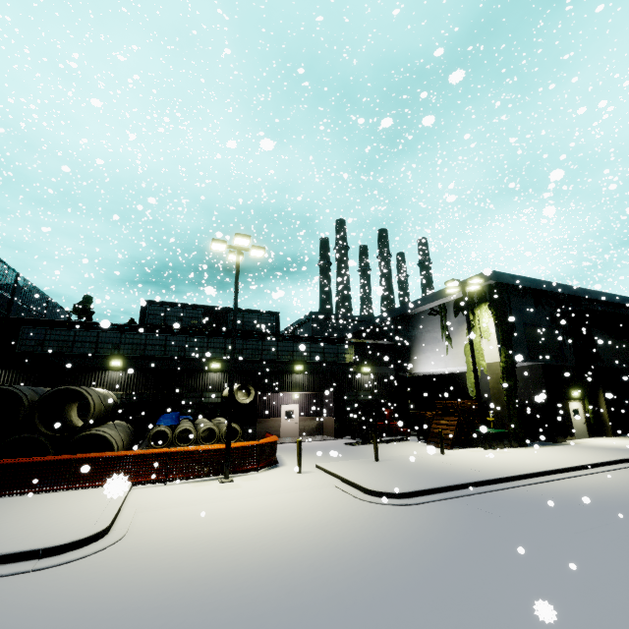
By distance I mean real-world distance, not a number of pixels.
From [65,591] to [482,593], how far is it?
717 centimetres

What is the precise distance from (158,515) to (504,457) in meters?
15.2

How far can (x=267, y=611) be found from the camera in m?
4.89

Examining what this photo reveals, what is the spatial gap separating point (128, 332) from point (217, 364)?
236 inches

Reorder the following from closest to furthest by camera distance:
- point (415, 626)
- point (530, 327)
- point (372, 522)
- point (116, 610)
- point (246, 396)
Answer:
1. point (415, 626)
2. point (116, 610)
3. point (372, 522)
4. point (246, 396)
5. point (530, 327)

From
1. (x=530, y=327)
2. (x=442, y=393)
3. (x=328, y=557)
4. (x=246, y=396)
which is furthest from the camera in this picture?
(x=442, y=393)

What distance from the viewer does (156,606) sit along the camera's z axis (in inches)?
198

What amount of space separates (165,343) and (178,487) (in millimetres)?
11854

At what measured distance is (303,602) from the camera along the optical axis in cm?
508

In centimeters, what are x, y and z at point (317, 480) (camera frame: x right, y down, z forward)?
(13, 643, 1220)

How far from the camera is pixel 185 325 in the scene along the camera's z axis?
24672mm

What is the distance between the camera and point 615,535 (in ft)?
24.2

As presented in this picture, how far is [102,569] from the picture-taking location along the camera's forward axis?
244 inches

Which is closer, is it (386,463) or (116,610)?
(116,610)

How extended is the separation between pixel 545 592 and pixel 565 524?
3.80m

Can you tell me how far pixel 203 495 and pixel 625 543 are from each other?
1112 cm

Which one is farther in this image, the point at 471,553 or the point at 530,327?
the point at 530,327

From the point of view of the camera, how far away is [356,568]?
20.0 feet

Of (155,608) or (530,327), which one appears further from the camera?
(530,327)

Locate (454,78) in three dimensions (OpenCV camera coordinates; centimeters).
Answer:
(139, -234, 311)

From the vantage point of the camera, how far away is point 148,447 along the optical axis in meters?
14.6

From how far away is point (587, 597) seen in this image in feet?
16.9

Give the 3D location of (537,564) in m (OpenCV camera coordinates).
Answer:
(4.34, 4.88, 6.14)
